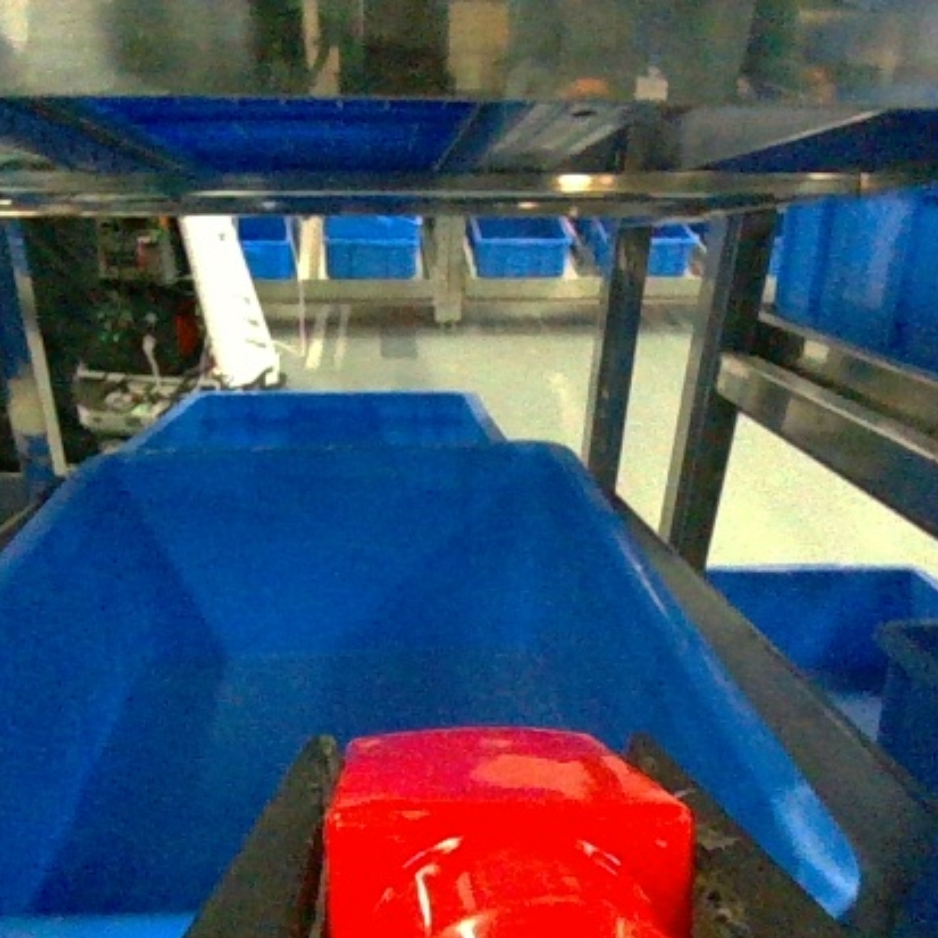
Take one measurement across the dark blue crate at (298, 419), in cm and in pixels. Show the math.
True size ~ 34.5 cm
Edges: (159, 422), (486, 415)
Size in the image = sqrt((486 - 159)**2 + (422 - 415)**2) = 327 px
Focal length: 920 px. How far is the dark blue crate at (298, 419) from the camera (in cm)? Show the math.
Depth = focal length * true size / size in the image = 920 * 34.5 / 327 = 97.1 cm
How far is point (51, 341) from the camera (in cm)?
108.3
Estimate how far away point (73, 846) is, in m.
0.49
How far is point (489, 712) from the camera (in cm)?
62.7
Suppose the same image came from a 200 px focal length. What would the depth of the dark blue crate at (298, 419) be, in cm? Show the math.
Depth = focal length * true size / size in the image = 200 * 34.5 / 327 = 21.1 cm
